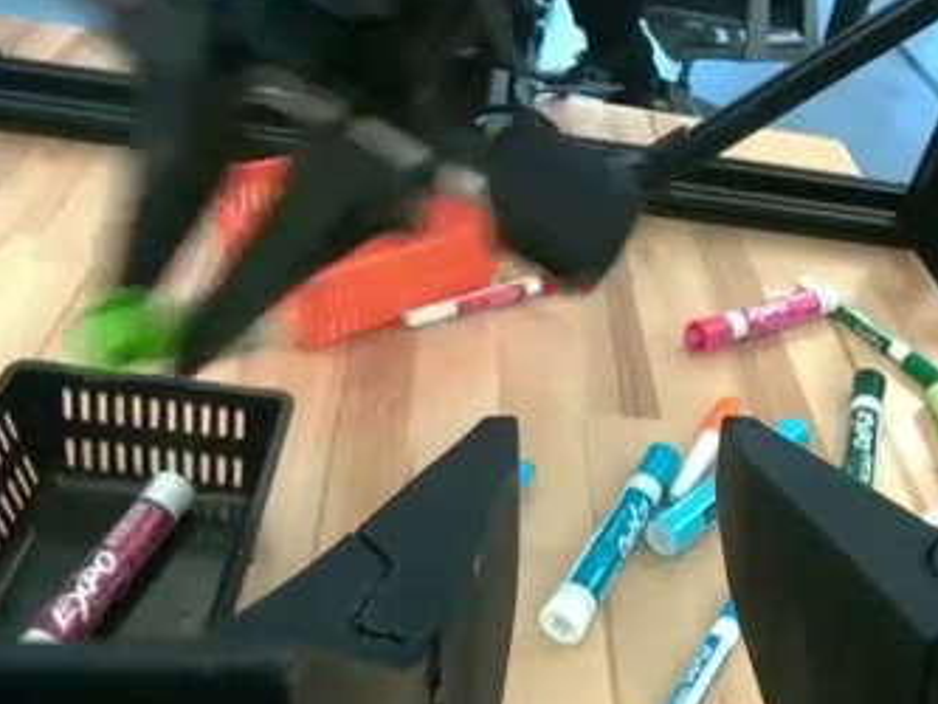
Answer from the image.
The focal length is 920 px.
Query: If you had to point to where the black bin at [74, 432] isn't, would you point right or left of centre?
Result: right
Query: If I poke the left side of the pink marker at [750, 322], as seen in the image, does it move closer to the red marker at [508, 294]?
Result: no
